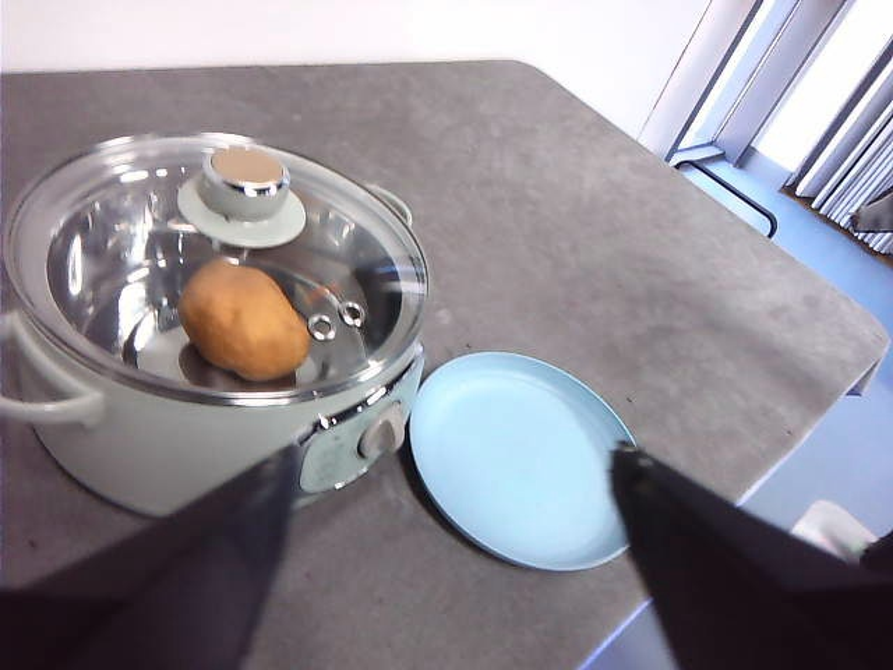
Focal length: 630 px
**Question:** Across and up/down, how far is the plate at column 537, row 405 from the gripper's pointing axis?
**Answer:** Right: 71 millimeters, then down: 179 millimeters

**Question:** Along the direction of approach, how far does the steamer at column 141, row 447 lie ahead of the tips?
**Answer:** Around 174 millimeters

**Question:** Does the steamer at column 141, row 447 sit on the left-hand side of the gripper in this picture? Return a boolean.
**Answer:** True

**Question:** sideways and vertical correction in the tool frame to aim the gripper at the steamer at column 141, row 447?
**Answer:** Left: 163 millimeters, then down: 98 millimeters

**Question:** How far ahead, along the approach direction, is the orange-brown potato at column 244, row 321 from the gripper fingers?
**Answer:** Around 254 millimeters

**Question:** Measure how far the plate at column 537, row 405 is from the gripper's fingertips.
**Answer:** Around 427 millimeters

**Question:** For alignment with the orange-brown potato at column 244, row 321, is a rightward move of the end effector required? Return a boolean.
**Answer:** False

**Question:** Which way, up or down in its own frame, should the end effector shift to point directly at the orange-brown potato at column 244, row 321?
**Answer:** Down

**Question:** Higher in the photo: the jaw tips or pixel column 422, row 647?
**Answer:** The jaw tips

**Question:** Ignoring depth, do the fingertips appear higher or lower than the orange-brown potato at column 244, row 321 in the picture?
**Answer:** Lower

